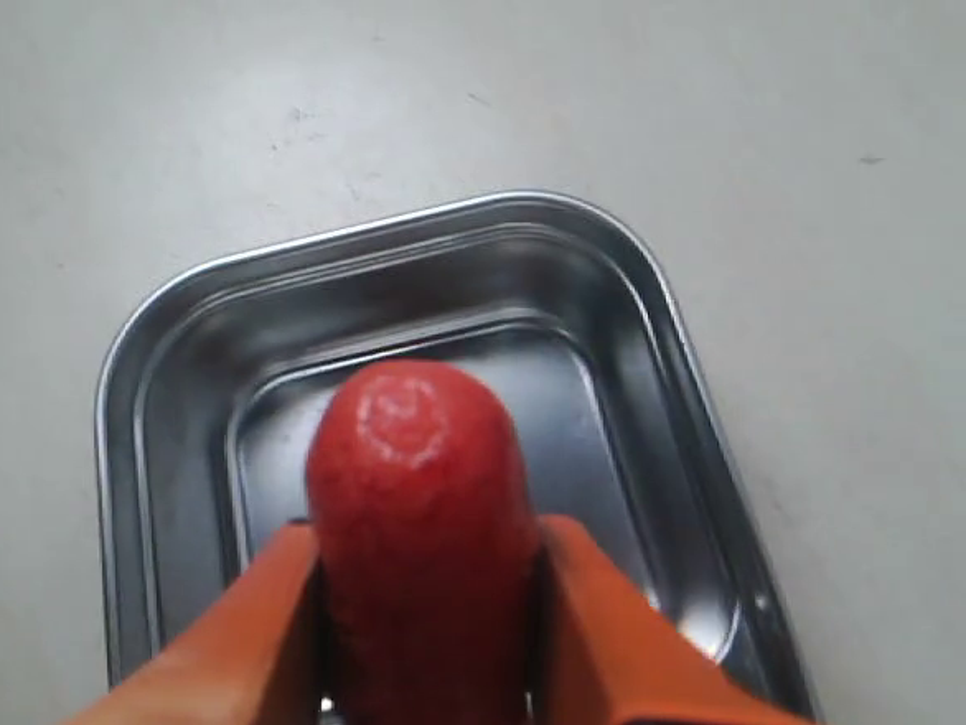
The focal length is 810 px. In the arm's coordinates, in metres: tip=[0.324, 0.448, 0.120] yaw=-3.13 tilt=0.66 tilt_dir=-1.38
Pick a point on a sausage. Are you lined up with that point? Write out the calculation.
Sausage: pixel (414, 495)
Spot straight below the gripper: (483, 590)
Offset right in the image ≈ 0.002 m
Offset up in the image ≈ 0.007 m
Image right, in the arm's axes = (cos(yaw), sin(yaw)) = (cos(-3.13), sin(-3.13)) = (-1.000, -0.012)
Image up, in the arm's axes = (-sin(yaw), cos(yaw)) = (0.012, -1.000)
Move = offset right × image right + offset up × image up = 0.002 × (-1.000, -0.012) + 0.007 × (0.012, -1.000) = (-0.002, -0.007) m
New position = tip + move = (0.324, 0.448) + (-0.002, -0.007) = (0.322, 0.441) m
Length of the move = √((-0.002)² + (-0.007)²) = 0.007 m
Lined up (within 0.02 m)? 0.007 < 0.02, so yes
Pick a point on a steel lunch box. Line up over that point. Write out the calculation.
Steel lunch box: pixel (175, 414)
Spot straight below the gripper: (483, 590)
Offset right in the image ≈ -0.084 m
Offset up in the image ≈ 0.046 m
Image right, in the arm's axes = (cos(yaw), sin(yaw)) = (cos(-3.13), sin(-3.13)) = (-1.000, -0.012)
Image up, in the arm's axes = (-sin(yaw), cos(yaw)) = (0.012, -1.000)
Move = offset right × image right + offset up × image up = -0.084 × (-1.000, -0.012) + 0.046 × (0.012, -1.000) = (0.085, -0.045) m
New position = tip + move = (0.324, 0.448) + (0.085, -0.045) = (0.409, 0.403) m
Length of the move = √(0.085² + (-0.045)²) = 0.096 m
Lined up already (within 0.02 m)? 0.096 ≥ 0.02, so no
